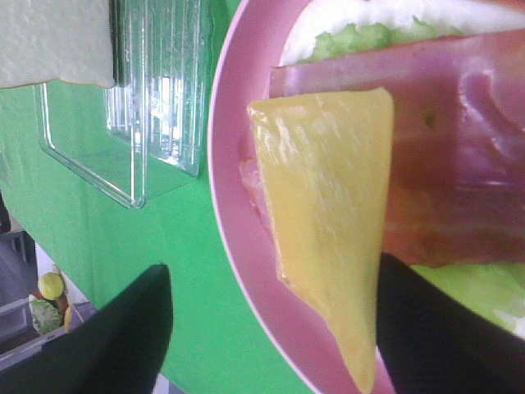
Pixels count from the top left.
Would lining up on the slice at (x=323, y=144) mean heading right?
yes

Across and up/down, how far is the plate at (x=263, y=22) from where the TCP is pointing? Roughly is fine. Use a full sentence.
Before approaching the plate at (x=263, y=22), the arm must first move 0 cm to the right and 7 cm up.

How far in front of the end effector tip, along its axis, is the plate at (x=263, y=22)? Roughly is fine. Use a full sentence.
Measured along the approach axis, the fingertips are short of the plate at (x=263, y=22) by 8 cm.

